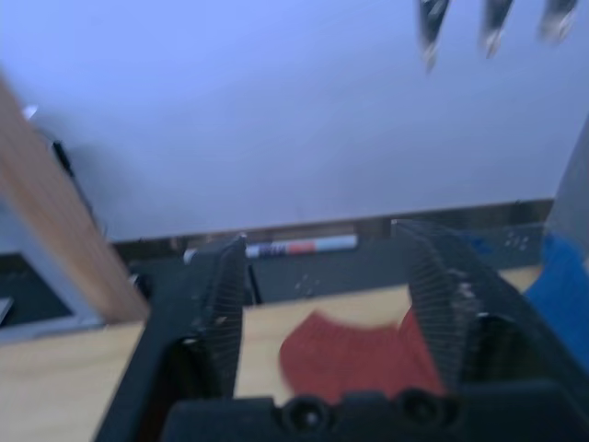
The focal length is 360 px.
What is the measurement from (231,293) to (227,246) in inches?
0.50

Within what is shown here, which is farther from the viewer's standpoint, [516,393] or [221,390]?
[221,390]

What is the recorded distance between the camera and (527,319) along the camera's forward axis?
0.218 feet

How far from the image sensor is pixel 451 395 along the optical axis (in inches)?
2.20

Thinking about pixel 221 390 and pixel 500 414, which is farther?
pixel 221 390

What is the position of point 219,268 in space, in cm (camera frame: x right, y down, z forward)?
(-1.6, 1.1, 7.8)

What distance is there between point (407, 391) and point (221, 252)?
0.048m

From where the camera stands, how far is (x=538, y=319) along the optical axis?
2.62 inches

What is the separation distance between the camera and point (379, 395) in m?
0.061

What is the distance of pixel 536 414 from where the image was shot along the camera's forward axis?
0.050 m

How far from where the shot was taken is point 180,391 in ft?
0.234

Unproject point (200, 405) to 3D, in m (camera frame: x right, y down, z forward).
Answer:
(-0.016, 0.032, 0.061)

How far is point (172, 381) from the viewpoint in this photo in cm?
7.0

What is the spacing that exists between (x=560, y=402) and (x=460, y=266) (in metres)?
0.027

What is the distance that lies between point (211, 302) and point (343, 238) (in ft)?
3.384

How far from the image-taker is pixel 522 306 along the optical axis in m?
0.067
